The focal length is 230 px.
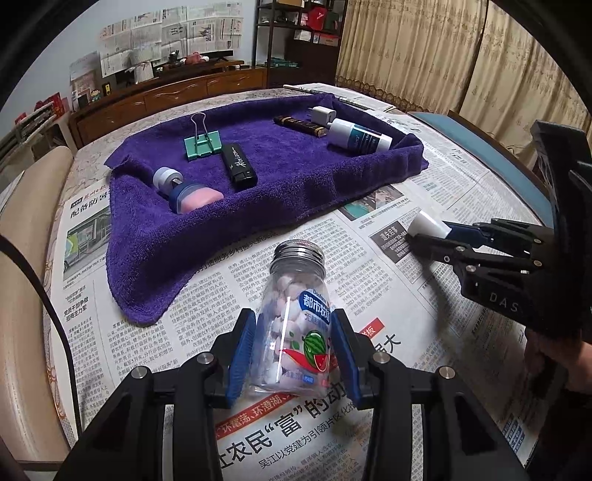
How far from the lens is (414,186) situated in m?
0.238

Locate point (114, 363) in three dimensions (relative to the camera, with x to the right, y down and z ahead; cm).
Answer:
(-11.1, 6.6, 9.7)

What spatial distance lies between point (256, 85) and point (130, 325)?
92.86 inches

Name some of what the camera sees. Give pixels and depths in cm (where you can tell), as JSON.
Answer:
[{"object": "green binder clip", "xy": [202, 145], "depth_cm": 21.9}, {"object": "clear candy bottle", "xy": [296, 318]}, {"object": "black lighter", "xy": [239, 166], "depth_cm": 19.4}, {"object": "purple towel", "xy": [296, 173]}, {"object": "white charger", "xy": [323, 112], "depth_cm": 28.4}, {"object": "small pink bottle", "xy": [187, 194], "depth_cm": 15.3}]

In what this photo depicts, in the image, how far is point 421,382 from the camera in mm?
64

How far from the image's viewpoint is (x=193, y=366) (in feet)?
0.229

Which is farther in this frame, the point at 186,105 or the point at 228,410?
the point at 186,105

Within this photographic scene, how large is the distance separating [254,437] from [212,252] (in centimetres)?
11.7

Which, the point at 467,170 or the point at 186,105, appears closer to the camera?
the point at 467,170

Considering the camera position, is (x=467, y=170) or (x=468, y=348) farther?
(x=467, y=170)

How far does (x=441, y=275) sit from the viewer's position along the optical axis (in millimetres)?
161

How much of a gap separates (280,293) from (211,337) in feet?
0.177

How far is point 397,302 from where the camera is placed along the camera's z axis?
0.143m

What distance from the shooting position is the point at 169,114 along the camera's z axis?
1.139ft

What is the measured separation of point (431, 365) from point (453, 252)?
0.256ft

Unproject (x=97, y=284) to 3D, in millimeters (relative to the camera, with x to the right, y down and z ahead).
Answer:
(-150, 21, 126)

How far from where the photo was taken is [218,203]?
0.131 metres

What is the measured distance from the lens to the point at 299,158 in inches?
9.12
